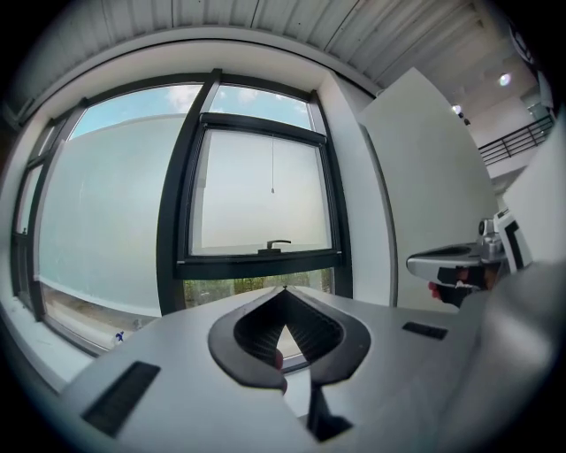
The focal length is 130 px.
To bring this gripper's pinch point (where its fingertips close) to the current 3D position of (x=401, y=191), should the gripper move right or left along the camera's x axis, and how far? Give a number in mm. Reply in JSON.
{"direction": "right", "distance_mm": 491}

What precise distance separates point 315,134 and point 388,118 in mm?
491

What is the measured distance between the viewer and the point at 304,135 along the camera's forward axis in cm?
78.6

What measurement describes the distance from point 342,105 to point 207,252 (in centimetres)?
124.2

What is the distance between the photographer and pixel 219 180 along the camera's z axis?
0.65 meters

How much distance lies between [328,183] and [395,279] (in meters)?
0.64

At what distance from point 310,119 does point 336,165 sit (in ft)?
1.95

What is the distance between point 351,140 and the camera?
687mm

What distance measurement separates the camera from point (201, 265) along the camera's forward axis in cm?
50.1

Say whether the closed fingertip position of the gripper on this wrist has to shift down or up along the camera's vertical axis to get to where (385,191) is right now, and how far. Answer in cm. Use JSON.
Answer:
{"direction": "up", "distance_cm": 21.1}

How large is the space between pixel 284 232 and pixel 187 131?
748 millimetres

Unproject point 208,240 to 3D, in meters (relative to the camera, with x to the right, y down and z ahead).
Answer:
(-0.352, 0.074, 0.583)

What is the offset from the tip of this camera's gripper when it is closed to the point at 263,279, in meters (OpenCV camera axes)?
(-0.107, 0.223, 0.535)

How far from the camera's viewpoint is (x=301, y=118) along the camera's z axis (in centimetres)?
95.8

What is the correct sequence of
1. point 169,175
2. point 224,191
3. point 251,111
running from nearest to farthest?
point 169,175 → point 224,191 → point 251,111

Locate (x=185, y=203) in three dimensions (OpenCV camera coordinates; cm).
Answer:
(-42.5, -9.4, 50.5)

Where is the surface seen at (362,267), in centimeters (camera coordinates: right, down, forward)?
(43.0, 23.4, 64.4)

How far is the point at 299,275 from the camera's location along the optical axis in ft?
2.35

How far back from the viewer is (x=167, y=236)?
436mm

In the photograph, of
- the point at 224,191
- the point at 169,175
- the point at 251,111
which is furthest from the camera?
the point at 251,111

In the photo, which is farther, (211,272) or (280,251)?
(280,251)

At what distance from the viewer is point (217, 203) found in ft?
2.05

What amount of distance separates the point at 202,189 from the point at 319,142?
2.664ft

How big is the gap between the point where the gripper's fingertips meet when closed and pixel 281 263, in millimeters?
530

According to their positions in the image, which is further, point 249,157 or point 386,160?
point 249,157

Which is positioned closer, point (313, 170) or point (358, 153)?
point (358, 153)

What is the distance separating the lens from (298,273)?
0.71 m
